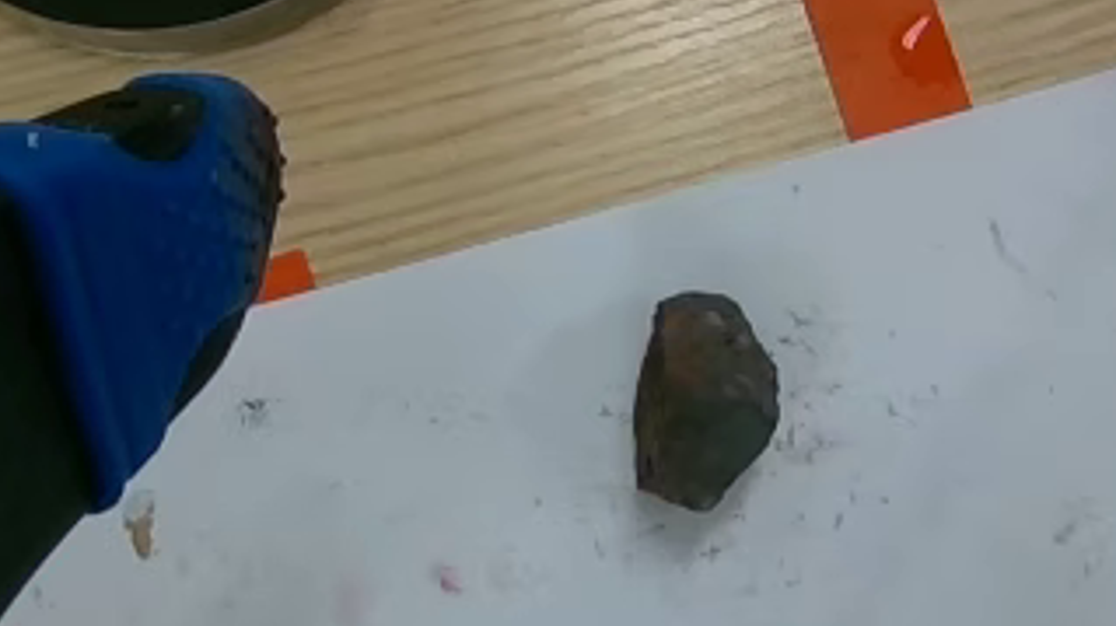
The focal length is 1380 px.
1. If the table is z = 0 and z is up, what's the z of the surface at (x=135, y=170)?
10.9 centimeters
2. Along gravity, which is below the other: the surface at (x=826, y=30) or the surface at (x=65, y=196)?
the surface at (x=826, y=30)
